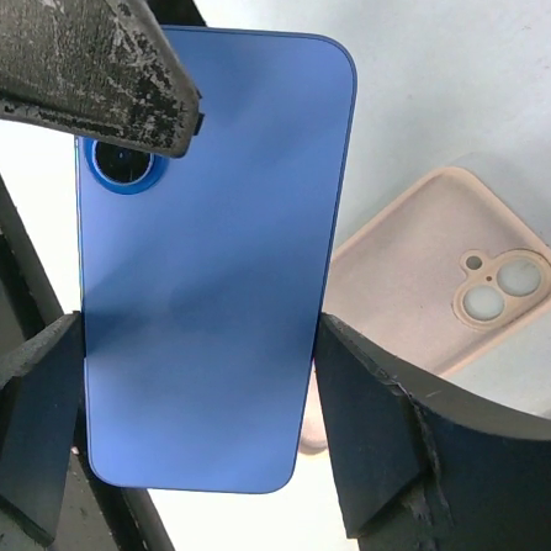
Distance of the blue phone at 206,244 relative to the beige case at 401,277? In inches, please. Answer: ~5.3 in
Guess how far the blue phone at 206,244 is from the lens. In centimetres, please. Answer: ~13.5 cm
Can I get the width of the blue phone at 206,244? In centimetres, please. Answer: ~7.0 cm
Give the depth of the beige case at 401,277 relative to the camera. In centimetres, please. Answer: ~23.0 cm
